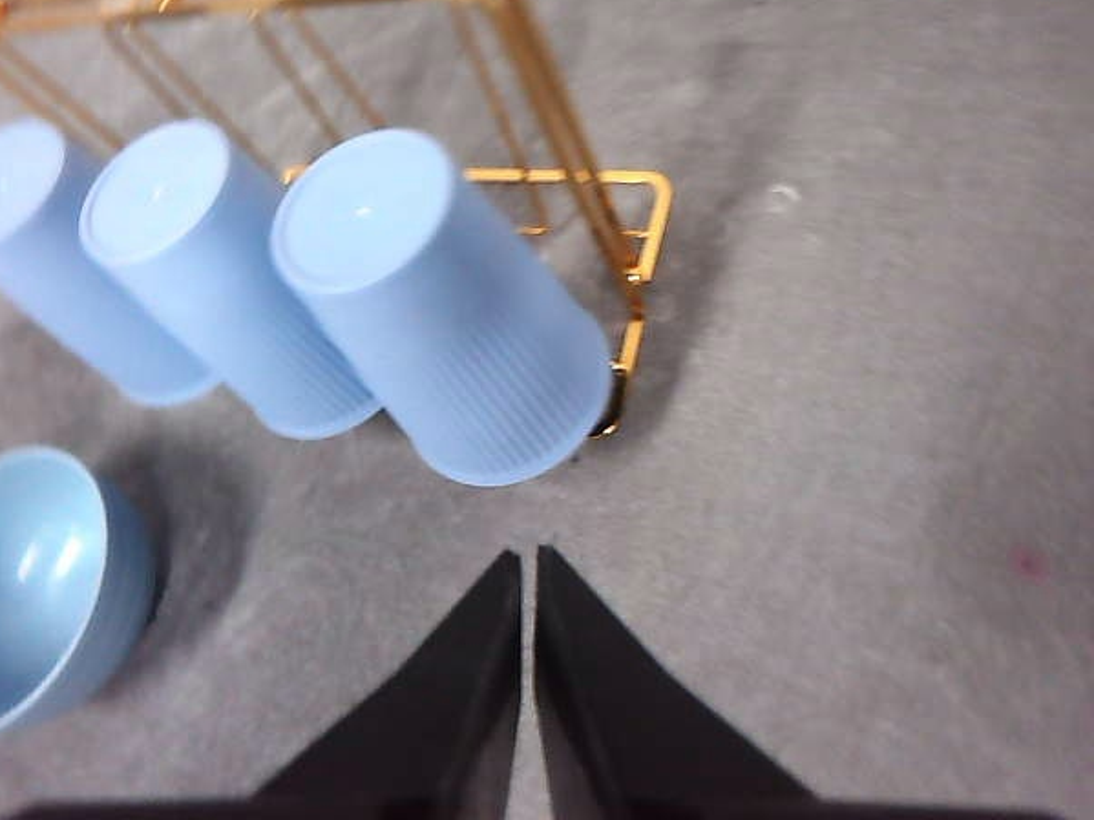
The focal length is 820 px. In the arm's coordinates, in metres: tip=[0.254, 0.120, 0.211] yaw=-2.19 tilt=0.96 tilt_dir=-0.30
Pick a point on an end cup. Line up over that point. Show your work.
End cup: pixel (439, 309)
Where the gripper would land: (752, 731)
Error right in the image ≈ -0.048 m
Error up in the image ≈ 0.093 m
Image right, in the arm's axes = (cos(yaw), sin(yaw)) = (cos(-2.19), sin(-2.19)) = (-0.580, -0.814)
Image up, in the arm's axes = (-sin(yaw), cos(yaw)) = (0.814, -0.580)
Move = error right · image right + error up · image up = -0.048 · (-0.580, -0.814) + 0.093 · (0.814, -0.580) = (0.104, -0.015) m
Goal = tip + move = (0.254, 0.120) + (0.104, -0.015) = (0.358, 0.105) m
Distance to move = √(0.104² + (-0.015)²) = 0.105 m
Lined up before moving (within 0.02 m)? 0.105 ≥ 0.02, so no
